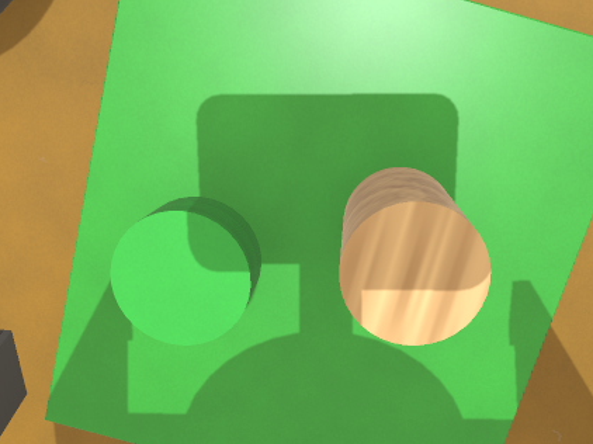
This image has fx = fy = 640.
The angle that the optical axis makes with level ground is 76 deg.
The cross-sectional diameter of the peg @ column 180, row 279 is 3.8 cm.
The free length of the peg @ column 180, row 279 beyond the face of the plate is 2.0 cm.
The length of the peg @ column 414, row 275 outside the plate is 5.1 cm.
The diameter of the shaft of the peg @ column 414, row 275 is 3.2 cm.
